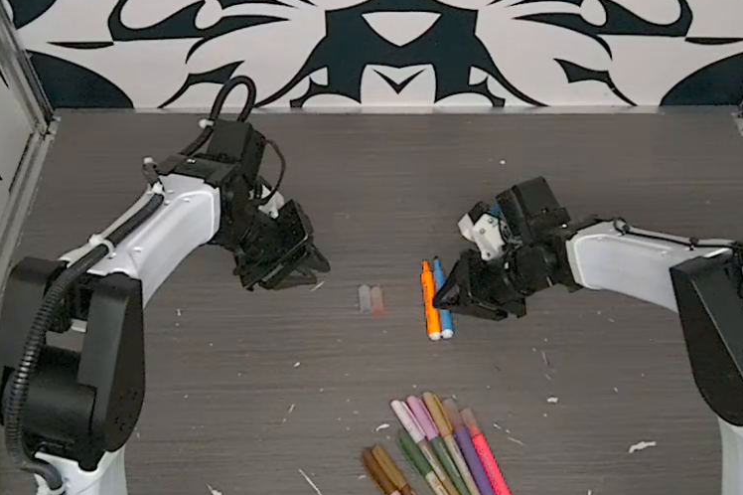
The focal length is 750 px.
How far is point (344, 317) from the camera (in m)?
0.994
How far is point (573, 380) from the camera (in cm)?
93.7
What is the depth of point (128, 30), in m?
1.152
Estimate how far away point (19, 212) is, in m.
1.163
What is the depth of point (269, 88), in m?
1.246
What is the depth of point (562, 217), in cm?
84.6
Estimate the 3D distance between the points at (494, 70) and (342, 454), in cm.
65.3
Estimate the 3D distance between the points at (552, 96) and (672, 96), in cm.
20.1
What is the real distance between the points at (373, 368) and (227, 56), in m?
0.546
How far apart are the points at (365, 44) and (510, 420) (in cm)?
59.4
